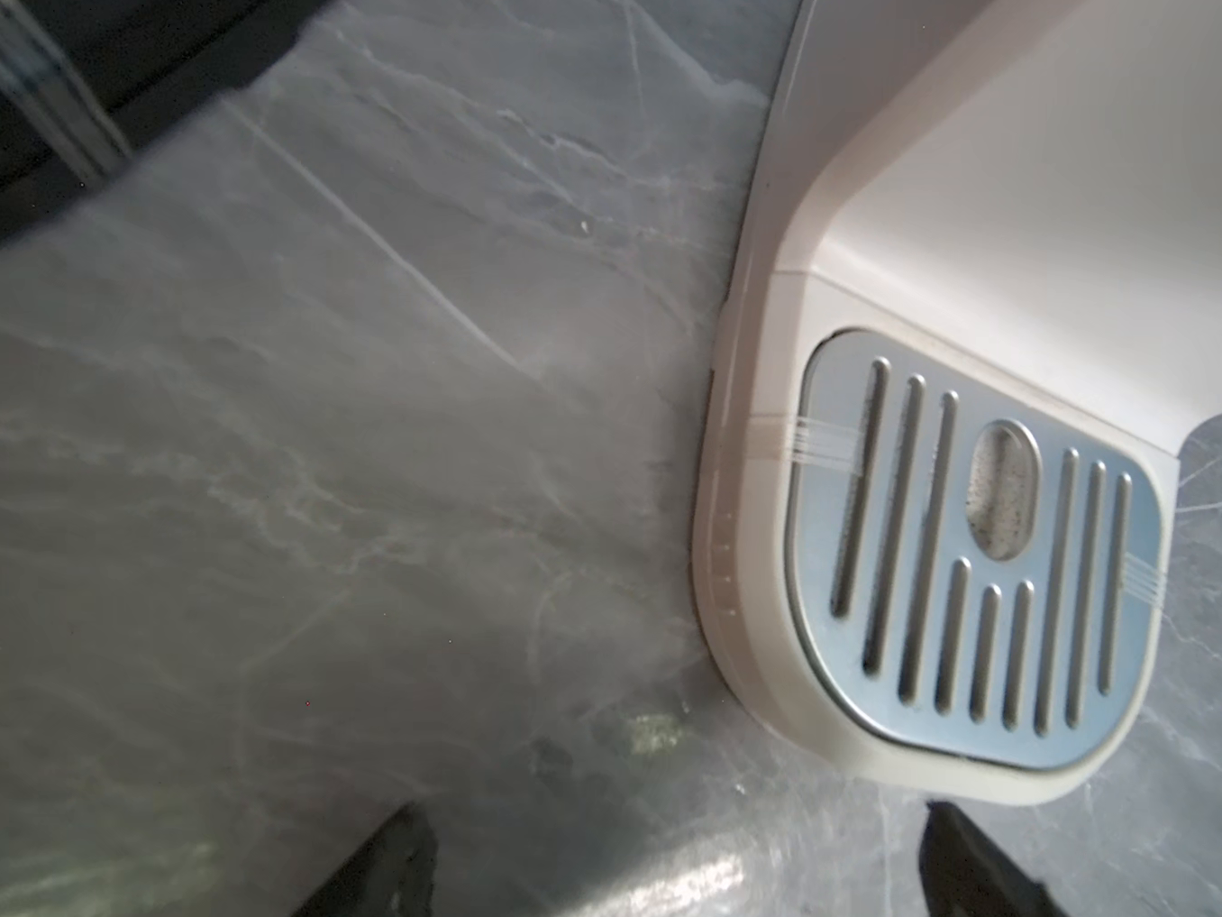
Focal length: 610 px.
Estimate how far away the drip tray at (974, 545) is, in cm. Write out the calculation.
Real size ≈ 7.1 cm
Edge pixels: (933, 750), (1001, 393)
Apparent size = √((1001 - 933)² + (750 - 393)²) = 363 px
Depth = focal length · real size / apparent size = 610 · 7.1 / 363 = 11.9 cm
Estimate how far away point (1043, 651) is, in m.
0.131
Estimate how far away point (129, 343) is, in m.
0.094
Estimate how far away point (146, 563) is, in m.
0.093
